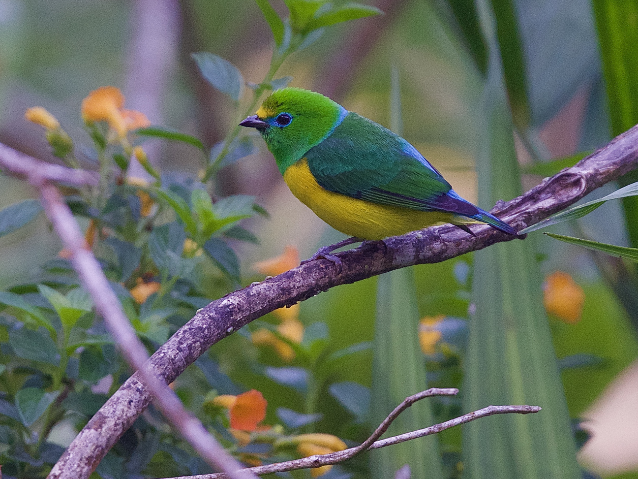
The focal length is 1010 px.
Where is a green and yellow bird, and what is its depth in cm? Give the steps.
Location: (358, 170)
Edges: (253, 114), (513, 233)
Span in the image = sqrt((513 - 253)^2 + (233 - 114)^2) = 286 px
Actual span ≈ 11.8 cm
Distance = focal length * actual span / span in the image = 1010 * 11.8 / 286 = 41.7 cm
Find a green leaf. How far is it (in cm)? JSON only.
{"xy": [512, 338], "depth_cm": 39.0}
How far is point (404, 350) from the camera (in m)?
0.388
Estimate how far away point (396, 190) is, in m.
0.400
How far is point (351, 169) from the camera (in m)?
0.415
